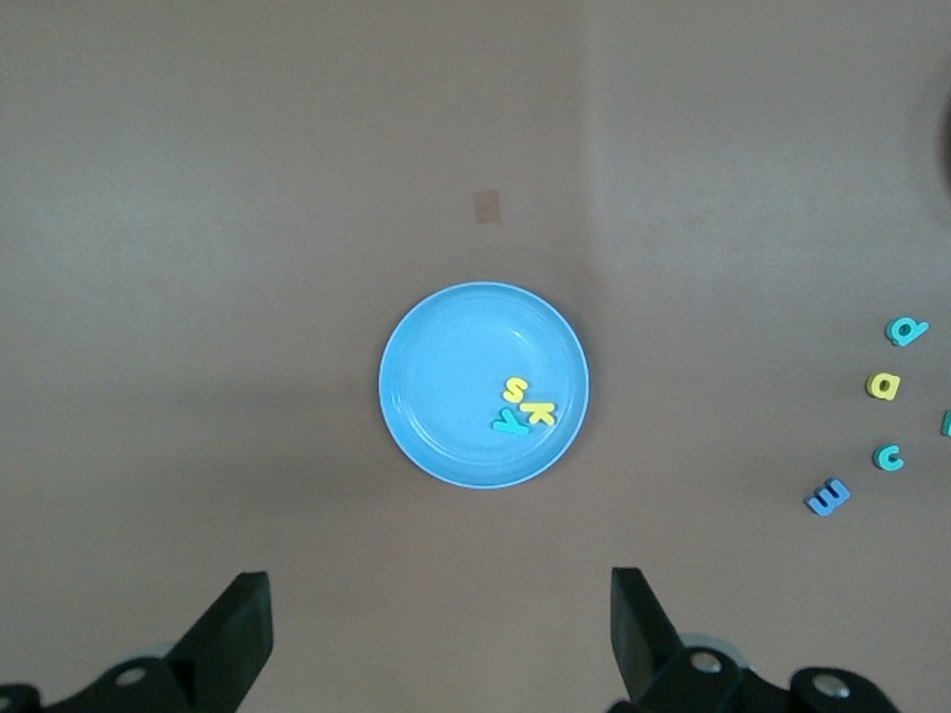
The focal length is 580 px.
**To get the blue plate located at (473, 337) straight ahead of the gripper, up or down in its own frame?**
up

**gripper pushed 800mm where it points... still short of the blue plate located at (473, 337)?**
nope

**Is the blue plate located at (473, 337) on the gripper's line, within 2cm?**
nope

